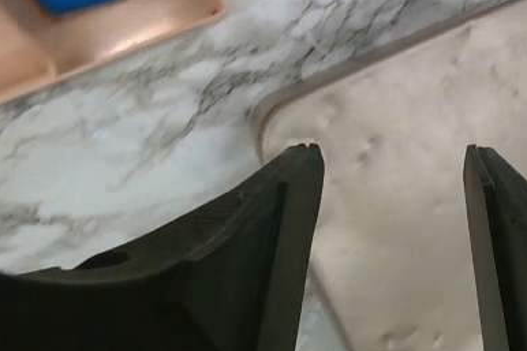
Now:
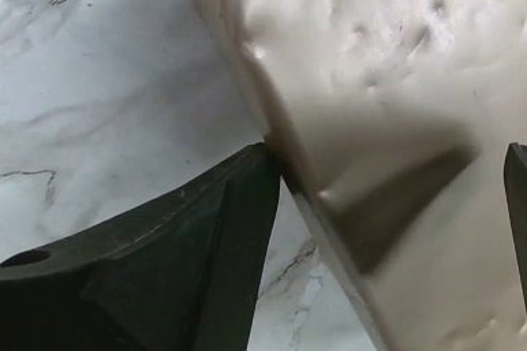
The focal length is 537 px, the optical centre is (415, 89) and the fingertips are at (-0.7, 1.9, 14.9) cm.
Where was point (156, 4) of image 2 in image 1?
[216, 142]
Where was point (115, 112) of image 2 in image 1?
[195, 201]
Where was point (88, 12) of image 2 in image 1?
[181, 149]
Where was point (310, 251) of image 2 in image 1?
[311, 292]
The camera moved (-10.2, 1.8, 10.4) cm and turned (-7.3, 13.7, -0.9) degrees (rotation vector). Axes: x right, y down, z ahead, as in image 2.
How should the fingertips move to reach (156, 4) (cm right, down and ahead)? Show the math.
Same point in image 1: (216, 142)
Lens distortion: small
Without the rotation = (216, 142) rotated by (7.3, -13.7, 0.9) degrees = (53, 71)
Shift in x = 53 - 156 = -103 px
Pixels from centre = 53 - 415 = -362 px
Depth = (focal length * move right - pixels from centre * move ahead) / shift = (537 * (-10.2) - (-362) * 10.4) / (-103) = (-5477.4 - (-3764.8)) / (-103) = -1712.6 / (-103) = 16.6 cm
Right of the camera = (x - centre x) * depth / focal length = (156 - 415) * 16.6 / 537 = -8.0 cm
Down from the camera = (y - centre y) * depth / focal length = (4 - 89) * 16.6 / 537 = -2.6 cm
Offset = (right, down, depth) - fingertips = (-8.0, -2.6, 16.6) - (-0.7, 1.9, 14.9) = (-7.3, -4.5, 1.7) cm
If I closed now, would that point be between the fingertips? no
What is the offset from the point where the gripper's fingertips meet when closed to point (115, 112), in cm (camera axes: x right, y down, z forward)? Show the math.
Same point in image 1: (195, 201)
Lens distortion: small
Without the rotation = (195, 201) rotated by (7.3, -13.7, 0.9) degrees = (30, 137)
Shift in x = 30 - 115 = -85 px
Pixels from centre = 30 - 415 = -385 px
Depth = (focal length * move right - pixels from centre * move ahead) / shift = (537 * (-10.2) - (-385) * 10.4) / (-85) = (-5477.4 - (-4004)) / (-85) = -1473.4 / (-85) = 17.3 cm
Right of the camera = (x - centre x) * depth / focal length = (115 - 415) * 17.3 / 537 = -9.7 cm
Down from the camera = (y - centre y) * depth / focal length = (112 - 89) * 17.3 / 537 = 0.7 cm
Offset = (right, down, depth) - fingertips = (-9.7, 0.7, 17.3) - (-0.7, 1.9, 14.9) = (-9.0, -1.2, 2.4) cm
If I closed now, would that point be between the fingertips? no
